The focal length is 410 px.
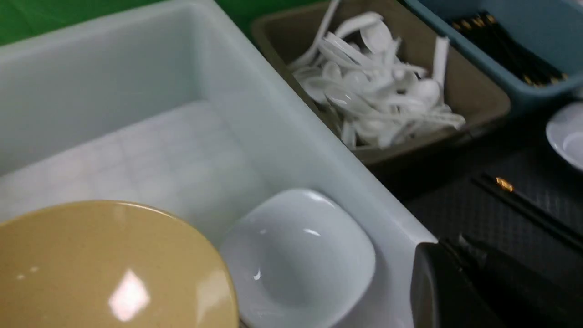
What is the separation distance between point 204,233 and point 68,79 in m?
0.240

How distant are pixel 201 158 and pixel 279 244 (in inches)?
8.43

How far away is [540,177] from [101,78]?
21.91 inches

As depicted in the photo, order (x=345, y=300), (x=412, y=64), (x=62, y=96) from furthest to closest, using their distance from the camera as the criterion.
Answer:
(x=412, y=64)
(x=62, y=96)
(x=345, y=300)

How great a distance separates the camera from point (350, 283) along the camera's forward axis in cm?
33.3

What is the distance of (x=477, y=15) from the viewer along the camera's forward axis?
2.409 ft

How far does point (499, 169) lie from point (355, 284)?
307 mm

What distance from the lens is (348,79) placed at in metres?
0.600

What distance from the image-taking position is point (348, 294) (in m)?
0.328

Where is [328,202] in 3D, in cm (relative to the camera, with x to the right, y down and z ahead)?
(3.2, 3.0, 37.0)

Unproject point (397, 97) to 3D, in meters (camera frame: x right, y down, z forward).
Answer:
(0.139, -0.095, 0.547)

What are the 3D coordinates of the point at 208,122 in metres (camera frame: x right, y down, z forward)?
(-0.121, -0.067, 0.587)

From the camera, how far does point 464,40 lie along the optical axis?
57.0cm

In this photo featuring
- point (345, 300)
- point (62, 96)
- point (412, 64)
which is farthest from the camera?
point (412, 64)

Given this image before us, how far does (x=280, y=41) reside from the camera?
0.633 m

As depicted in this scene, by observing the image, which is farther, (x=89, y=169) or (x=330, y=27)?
(x=330, y=27)

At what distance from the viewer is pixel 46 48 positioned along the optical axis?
455 millimetres

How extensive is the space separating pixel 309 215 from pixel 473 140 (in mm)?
290

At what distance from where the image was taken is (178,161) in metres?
0.542

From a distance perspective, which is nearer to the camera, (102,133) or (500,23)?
(102,133)

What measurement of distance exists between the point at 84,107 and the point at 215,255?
329mm

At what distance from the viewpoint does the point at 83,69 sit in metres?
0.484
